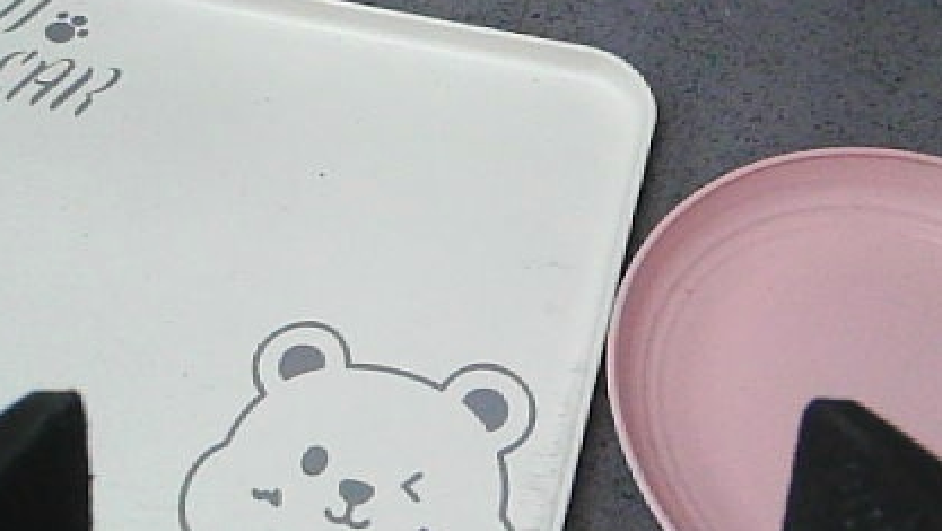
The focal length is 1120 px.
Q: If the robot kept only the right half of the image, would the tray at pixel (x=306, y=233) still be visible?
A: no
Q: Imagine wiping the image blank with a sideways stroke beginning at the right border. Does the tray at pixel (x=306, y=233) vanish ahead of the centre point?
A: no
